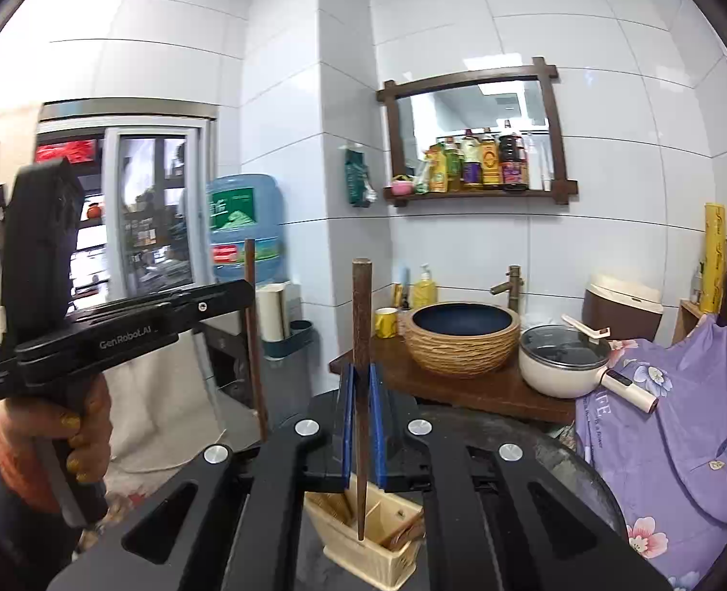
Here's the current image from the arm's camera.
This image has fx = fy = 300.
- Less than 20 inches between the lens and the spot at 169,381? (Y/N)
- N
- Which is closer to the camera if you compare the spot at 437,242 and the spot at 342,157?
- Pretty sure it's the spot at 342,157.
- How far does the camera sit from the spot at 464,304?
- 42.5 inches from the camera.
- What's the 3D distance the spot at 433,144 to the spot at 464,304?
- Looks like 26.0 inches.
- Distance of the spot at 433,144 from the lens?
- Somewhere near 42.6 inches.
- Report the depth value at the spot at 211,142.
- I'd estimate 40.3 inches.
